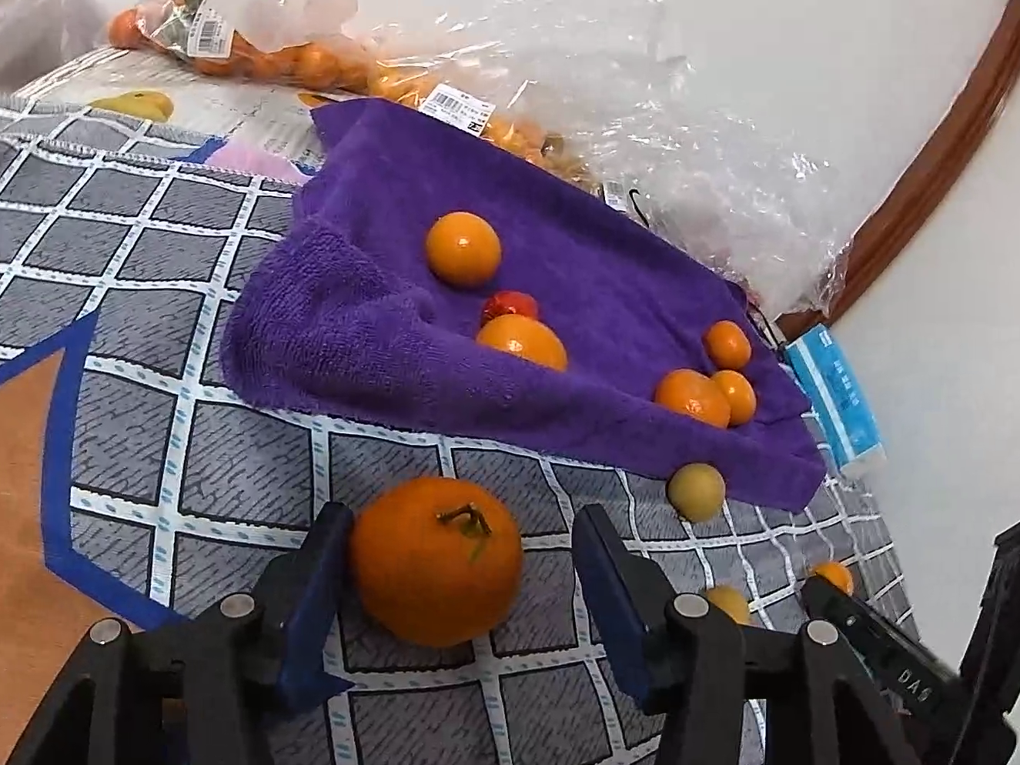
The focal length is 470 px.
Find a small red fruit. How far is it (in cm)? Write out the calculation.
Location: (508, 301)
Edge pixels: (482, 309), (536, 303)
Span in pixels = √((536 - 482)² + (309 - 303)²) = 54 px
Real span ≈ 2.3 cm
Distance from the camera = focal length × real span / span in pixels = 470 × 2.3 / 54 = 20.0 cm
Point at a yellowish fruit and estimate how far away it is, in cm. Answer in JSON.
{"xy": [696, 489], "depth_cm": 18.9}
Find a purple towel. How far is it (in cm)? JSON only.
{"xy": [346, 325], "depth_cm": 11.3}
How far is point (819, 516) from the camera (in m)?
0.28
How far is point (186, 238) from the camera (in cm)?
15.2
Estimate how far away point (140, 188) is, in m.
0.16
